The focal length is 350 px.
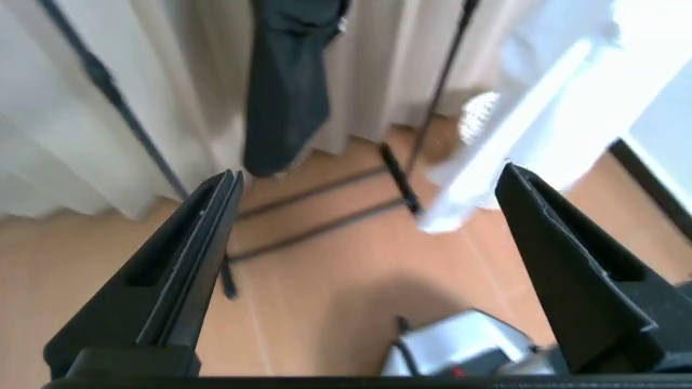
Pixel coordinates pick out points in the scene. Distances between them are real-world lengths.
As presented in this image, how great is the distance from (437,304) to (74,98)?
1.25 m

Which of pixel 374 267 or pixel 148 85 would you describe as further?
pixel 374 267

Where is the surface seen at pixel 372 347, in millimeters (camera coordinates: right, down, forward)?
(111, 508, 1186)

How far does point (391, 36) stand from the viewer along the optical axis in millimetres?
1069

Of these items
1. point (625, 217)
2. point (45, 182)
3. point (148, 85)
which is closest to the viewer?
point (148, 85)

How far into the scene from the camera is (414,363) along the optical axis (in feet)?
2.93

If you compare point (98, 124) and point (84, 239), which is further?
point (84, 239)

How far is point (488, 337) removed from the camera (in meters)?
0.99

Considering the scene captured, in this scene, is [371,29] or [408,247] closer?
[371,29]

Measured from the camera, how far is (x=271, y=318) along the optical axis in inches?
47.95

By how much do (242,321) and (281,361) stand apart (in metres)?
0.19

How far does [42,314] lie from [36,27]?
0.96 meters

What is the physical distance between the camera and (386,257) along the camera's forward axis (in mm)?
1335

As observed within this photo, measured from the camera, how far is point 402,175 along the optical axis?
1459mm

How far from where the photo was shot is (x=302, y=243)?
1347mm

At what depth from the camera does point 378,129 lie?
1.47 m

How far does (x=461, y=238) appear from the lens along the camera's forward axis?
1.38 metres

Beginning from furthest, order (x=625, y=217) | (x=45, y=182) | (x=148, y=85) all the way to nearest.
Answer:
(x=625, y=217) > (x=45, y=182) > (x=148, y=85)

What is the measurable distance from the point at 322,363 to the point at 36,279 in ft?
3.44

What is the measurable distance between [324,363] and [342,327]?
12.5cm

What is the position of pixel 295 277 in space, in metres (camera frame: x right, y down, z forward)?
(-0.159, 0.294, 1.287)

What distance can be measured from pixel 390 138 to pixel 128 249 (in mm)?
1142

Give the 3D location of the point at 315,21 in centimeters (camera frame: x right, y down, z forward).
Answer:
(-3.2, -23.6, 47.5)
